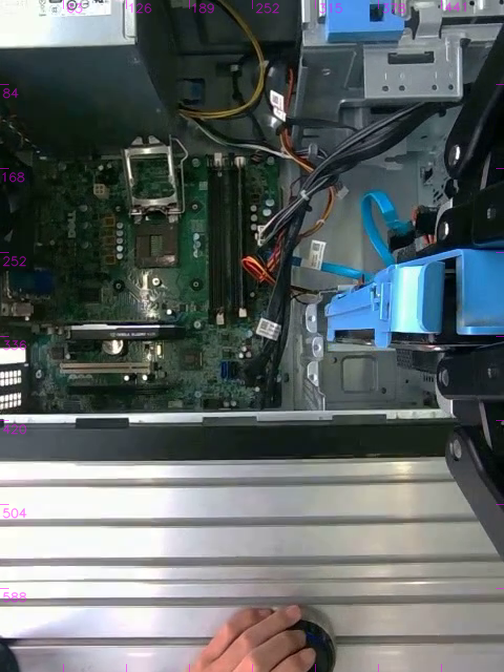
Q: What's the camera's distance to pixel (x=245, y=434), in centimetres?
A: 24.0
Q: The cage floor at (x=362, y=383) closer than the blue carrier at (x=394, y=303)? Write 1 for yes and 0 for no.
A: 0
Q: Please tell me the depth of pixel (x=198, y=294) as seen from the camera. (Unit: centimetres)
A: 40.0
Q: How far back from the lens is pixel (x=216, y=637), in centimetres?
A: 39.5
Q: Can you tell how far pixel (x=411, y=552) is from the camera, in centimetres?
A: 41.1
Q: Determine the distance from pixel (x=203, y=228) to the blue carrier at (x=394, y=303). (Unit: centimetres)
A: 31.1
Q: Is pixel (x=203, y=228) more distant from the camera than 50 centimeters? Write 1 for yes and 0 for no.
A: 0
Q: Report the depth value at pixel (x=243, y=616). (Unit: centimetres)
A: 40.1
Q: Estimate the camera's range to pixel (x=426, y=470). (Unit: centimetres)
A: 41.2
